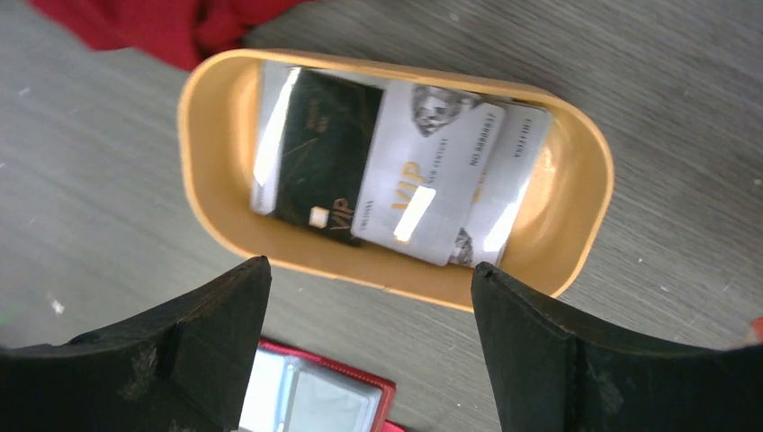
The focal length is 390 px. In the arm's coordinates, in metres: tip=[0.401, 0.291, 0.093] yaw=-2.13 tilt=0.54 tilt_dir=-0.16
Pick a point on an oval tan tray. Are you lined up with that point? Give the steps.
Oval tan tray: at (576, 243)
Spot straight below the gripper: (396, 215)
Offset right in the image ≈ 0.083 m
Offset up in the image ≈ 0.000 m
Image right, in the arm's axes = (cos(yaw), sin(yaw)) = (cos(-2.13), sin(-2.13)) = (-0.531, -0.848)
Image up, in the arm's axes = (-sin(yaw), cos(yaw)) = (0.848, -0.531)
Move = offset right · image right + offset up · image up = 0.083 · (-0.531, -0.848) + 0.000 · (0.848, -0.531) = (-0.044, -0.070) m
Goal = tip + move = (0.401, 0.291) + (-0.044, -0.070) = (0.357, 0.221) m
Length of the move = √((-0.044)² + (-0.070)²) = 0.083 m
Lined up (within 0.02 m)? 0.083 ≥ 0.02, so no
